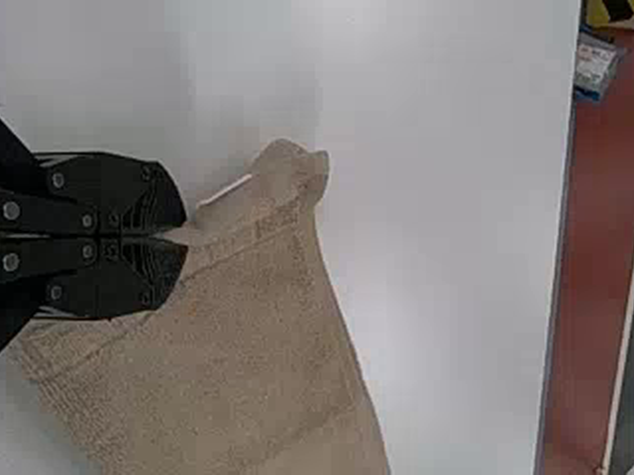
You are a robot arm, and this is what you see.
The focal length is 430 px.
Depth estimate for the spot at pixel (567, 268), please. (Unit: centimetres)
About 210 centimetres.

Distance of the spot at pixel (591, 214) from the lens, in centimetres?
It's roughly 213 centimetres from the lens.

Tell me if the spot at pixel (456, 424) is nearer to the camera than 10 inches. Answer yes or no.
no

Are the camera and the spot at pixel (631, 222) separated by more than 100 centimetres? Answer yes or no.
yes

